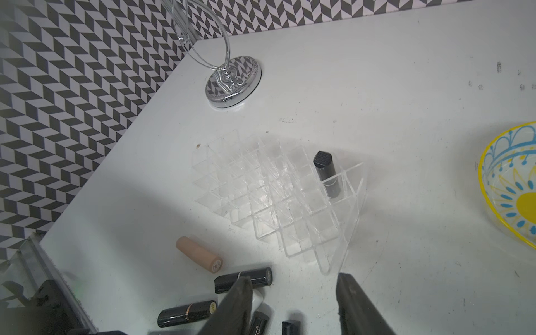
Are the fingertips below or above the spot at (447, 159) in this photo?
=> below
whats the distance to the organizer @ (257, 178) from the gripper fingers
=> 0.226 m
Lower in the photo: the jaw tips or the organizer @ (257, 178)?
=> the jaw tips
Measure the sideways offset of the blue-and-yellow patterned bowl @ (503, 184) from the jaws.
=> 0.218 m right
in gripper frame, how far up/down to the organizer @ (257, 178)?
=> 0.055 m down
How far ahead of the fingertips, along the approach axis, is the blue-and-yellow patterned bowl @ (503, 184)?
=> 0.106 m
